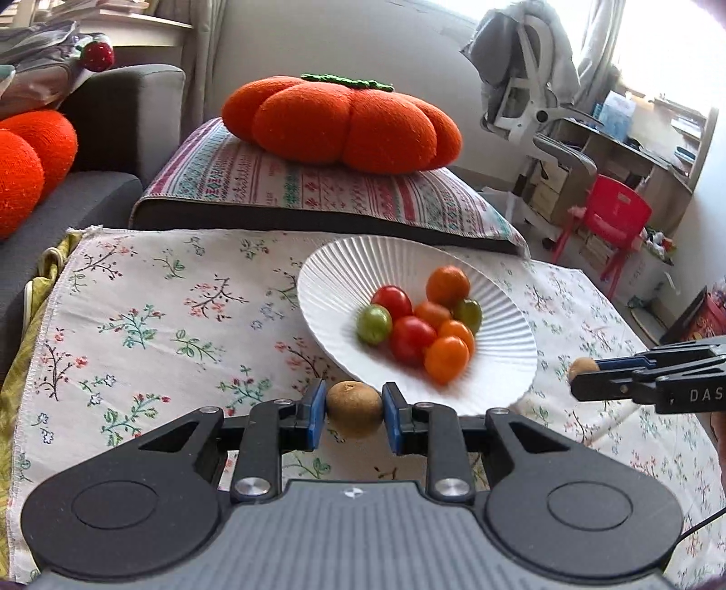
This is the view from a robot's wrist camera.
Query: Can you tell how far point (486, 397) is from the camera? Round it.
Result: Around 22 cm.
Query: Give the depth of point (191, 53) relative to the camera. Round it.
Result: I'd say 123 cm.
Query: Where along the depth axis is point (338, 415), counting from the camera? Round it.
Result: Roughly 14 cm from the viewpoint.
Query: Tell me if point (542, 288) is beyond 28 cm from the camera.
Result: Yes
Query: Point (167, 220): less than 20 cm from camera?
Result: No
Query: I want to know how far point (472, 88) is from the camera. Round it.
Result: Looks like 170 cm.
